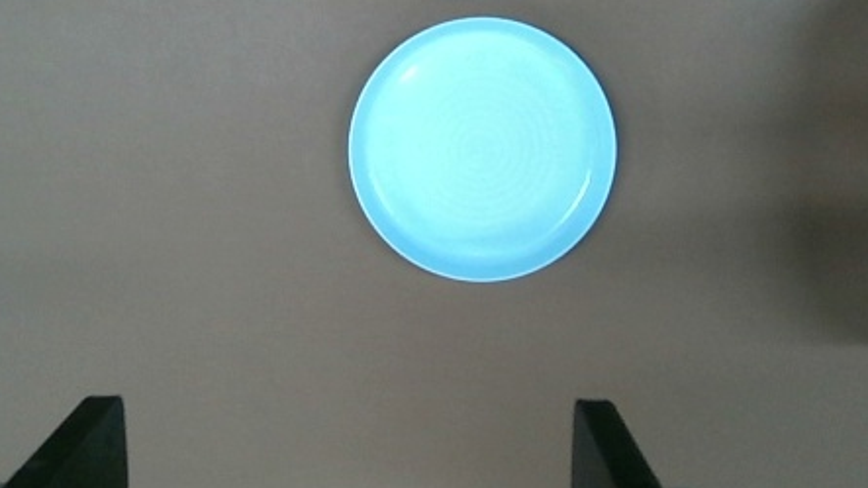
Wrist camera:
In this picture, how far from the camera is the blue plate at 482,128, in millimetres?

545 mm

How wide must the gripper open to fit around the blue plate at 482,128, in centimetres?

18.6 cm

